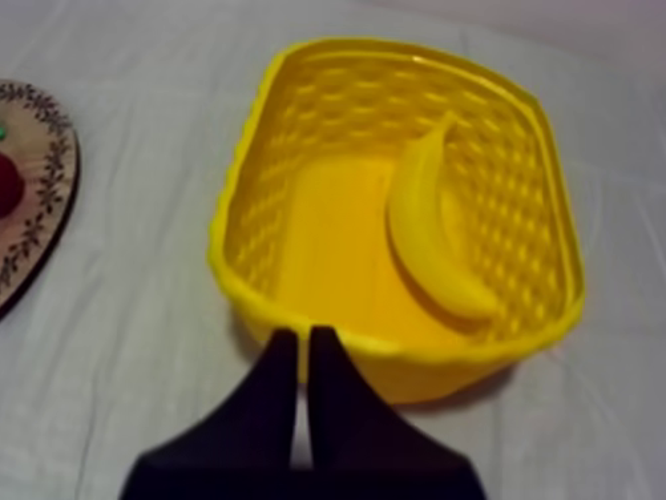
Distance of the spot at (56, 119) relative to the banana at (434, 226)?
12.4 in
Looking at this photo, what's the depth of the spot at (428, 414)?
11.6 in
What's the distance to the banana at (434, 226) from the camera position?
13.7 in
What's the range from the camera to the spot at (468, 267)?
13.4 in
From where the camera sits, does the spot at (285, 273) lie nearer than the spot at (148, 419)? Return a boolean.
false
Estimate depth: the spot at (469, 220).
14.3 in
